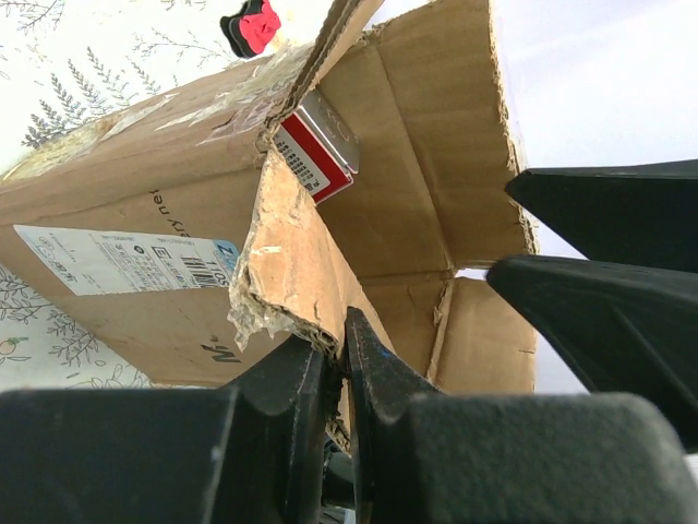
farther from camera: the spot at pixel <486, 299> than the spot at pixel <293, 34>? Answer yes or no. Answer: no
need distance the spot at pixel <678, 50> to the spot at pixel <70, 111>
A rough figure will do. Say it as you would aloud. Answer: twenty-eight inches
Give me the range from the camera to the spot at pixel <678, 50>. A rough figure will do. Say it as you would aloud. Answer: twenty-two inches
how far away is the spot at pixel <527, 69> from the camera in this shot
A rough figure will do. Say it as you would aloud. Answer: twenty-five inches
How far away does the spot at pixel <526, 170> sit from the point where this was shot? A rough figure will do. Say it as you would aloud. Answer: seven inches
How far off is the spot at pixel <70, 111> from whoever took this picture? A rough figure will do. Say it as you would aloud. Answer: eleven inches
I need to know if the spot at pixel <376, 288> is closer than 8 inches to the camera. Answer yes or no. Answer: no
